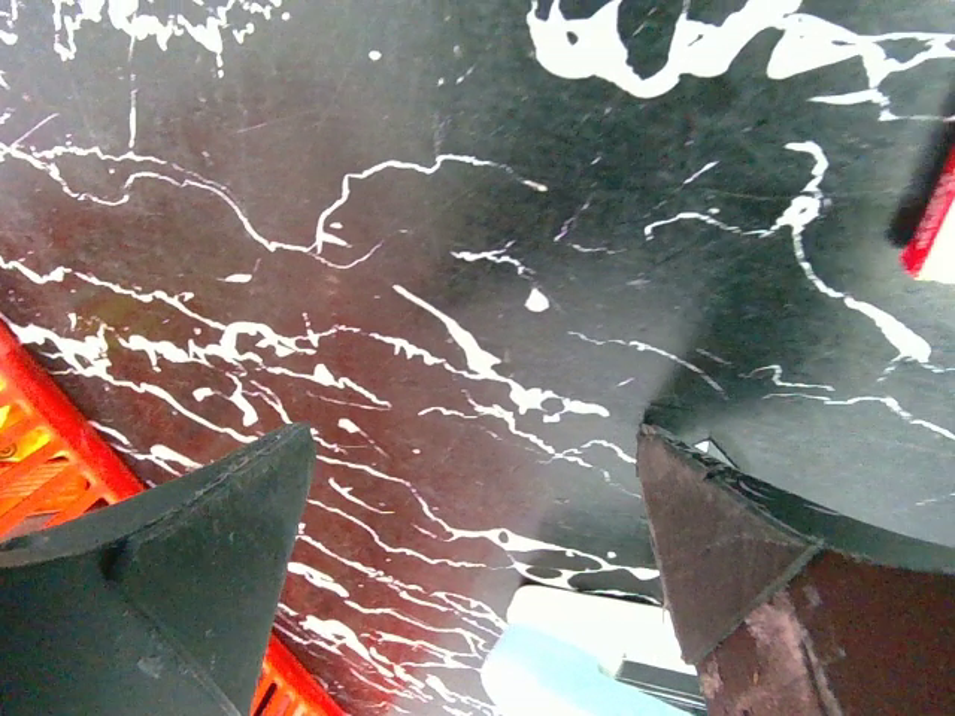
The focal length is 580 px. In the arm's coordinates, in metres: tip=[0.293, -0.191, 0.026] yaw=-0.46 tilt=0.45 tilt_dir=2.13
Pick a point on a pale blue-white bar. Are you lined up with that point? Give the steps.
Pale blue-white bar: pixel (590, 663)
Going straight down, the gripper lands at: (498, 396)
Offset right in the image ≈ 0.042 m
Offset up in the image ≈ -0.078 m
Image right, in the arm's axes = (cos(yaw), sin(yaw)) = (cos(-0.46), sin(-0.46)) = (0.896, -0.444)
Image up, in the arm's axes = (-sin(yaw), cos(yaw)) = (0.444, 0.896)
Move = offset right × image right + offset up × image up = 0.042 × (0.896, -0.444) + (-0.078) × (0.444, 0.896) = (0.003, -0.089) m
Goal = tip + move = (0.293, -0.191) + (0.003, -0.089) = (0.296, -0.280) m
Distance to move = √(0.003² + (-0.089)²) = 0.089 m
Lined up (within 0.02 m)? 0.089 ≥ 0.02, so no
